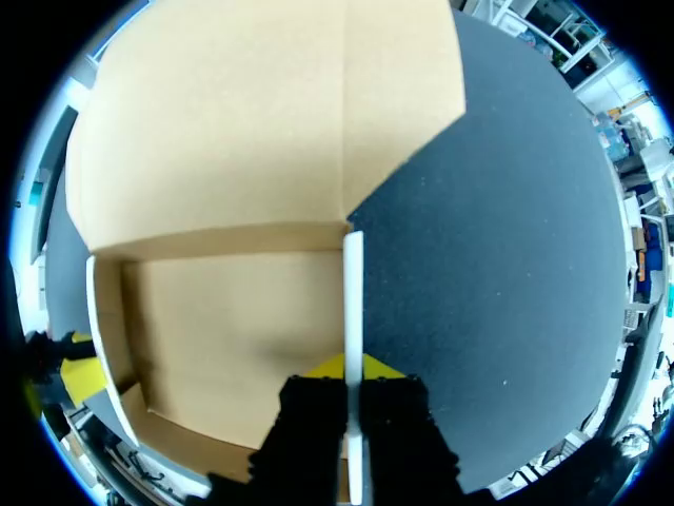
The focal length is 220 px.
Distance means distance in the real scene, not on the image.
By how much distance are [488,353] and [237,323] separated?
0.153 meters

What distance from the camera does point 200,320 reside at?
10.3 centimetres

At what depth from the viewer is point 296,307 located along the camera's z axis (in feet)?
0.369

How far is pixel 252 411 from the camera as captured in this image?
10.4 cm

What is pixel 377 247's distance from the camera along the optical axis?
11.4 centimetres

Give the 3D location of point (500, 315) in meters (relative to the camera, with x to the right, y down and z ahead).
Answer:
(0.095, 0.029, 0.117)

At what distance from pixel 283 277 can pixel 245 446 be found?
12.6cm

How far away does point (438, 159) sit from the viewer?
117 millimetres

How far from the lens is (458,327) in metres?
0.115

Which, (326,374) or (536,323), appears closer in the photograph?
(326,374)

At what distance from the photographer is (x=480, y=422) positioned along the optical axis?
11.5 centimetres

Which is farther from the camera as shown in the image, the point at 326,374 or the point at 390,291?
the point at 390,291

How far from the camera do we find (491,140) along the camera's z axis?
119mm

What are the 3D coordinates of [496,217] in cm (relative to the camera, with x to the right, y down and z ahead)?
(9.3, -3.4, 11.7)

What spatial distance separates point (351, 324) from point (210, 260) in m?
0.087

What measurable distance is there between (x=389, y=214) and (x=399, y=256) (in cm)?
2.3

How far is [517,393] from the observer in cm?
11.7

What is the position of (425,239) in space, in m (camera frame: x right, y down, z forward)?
(0.040, -0.017, 0.115)

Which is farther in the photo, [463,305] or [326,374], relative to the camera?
[463,305]

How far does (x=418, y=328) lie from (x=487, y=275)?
0.177ft

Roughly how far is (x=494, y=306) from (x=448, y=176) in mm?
85
